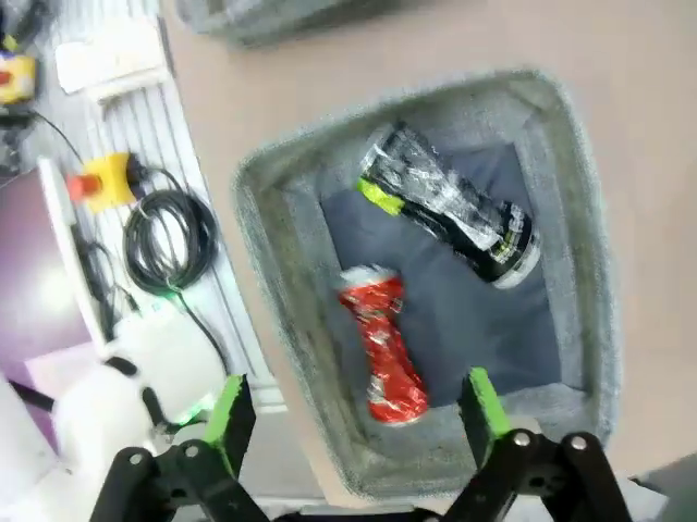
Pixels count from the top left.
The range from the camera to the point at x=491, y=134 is 0.264 meters.
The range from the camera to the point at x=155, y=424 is 0.416 meters.
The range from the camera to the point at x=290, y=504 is 1.546 meters.
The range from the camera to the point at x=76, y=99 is 0.526 meters.
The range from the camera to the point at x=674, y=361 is 0.274 meters.
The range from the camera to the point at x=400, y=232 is 0.305 meters.
